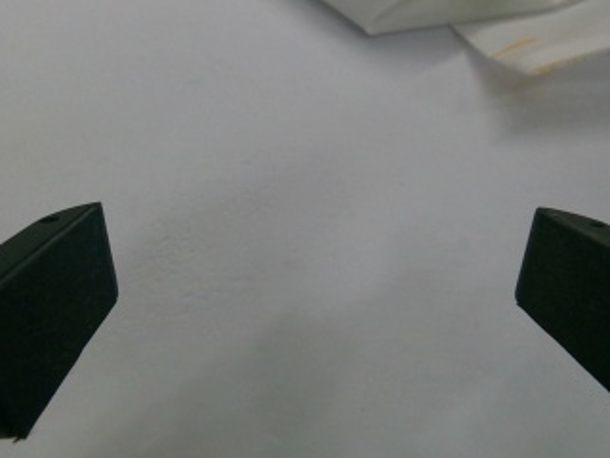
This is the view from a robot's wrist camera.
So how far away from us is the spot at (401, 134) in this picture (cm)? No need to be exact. approximately 19 cm
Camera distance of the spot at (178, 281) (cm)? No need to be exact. approximately 15 cm
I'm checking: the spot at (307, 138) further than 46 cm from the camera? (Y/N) N
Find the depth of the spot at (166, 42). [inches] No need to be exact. approximately 9 in
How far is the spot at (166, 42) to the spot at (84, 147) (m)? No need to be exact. approximately 0.08 m
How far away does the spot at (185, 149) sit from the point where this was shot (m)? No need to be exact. approximately 0.19 m
